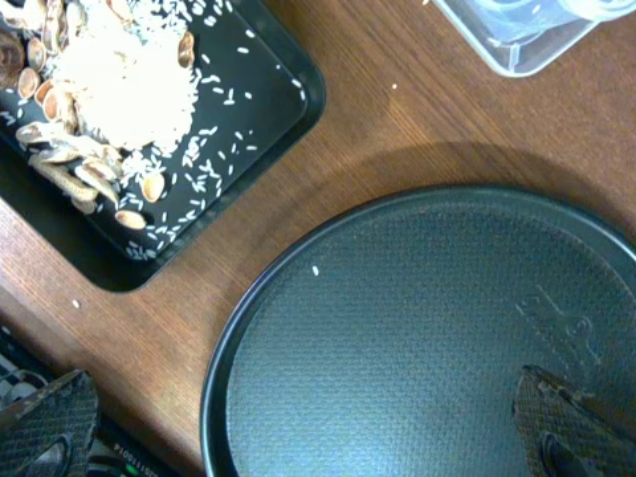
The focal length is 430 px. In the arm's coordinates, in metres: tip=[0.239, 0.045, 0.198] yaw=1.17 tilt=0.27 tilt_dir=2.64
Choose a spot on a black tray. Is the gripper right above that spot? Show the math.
Black tray: pixel (457, 284)
Spot straight below the gripper: (301, 230)
Error right in the picture ~ 0.114 m
Error up in the picture ~ -0.040 m
Picture right, in the arm's axes = (cos(yaw), sin(yaw)) = (cos(1.17), sin(1.17)) = (0.390, 0.921)
Picture up, in the arm's axes = (-sin(yaw), cos(yaw)) = (-0.921, 0.390)
Move = error right * picture right + error up * picture up = 0.114 * (0.390, 0.921) + (-0.040) * (-0.921, 0.390) = (0.081, 0.089) m
Target = tip + move = (0.239, 0.045) + (0.081, 0.089) = (0.320, 0.134) m
Distance to move = sqrt(0.081**2 + 0.089**2) = 0.120 m
Lined up (within 0.02 m)? 0.120 >= 0.02, so no
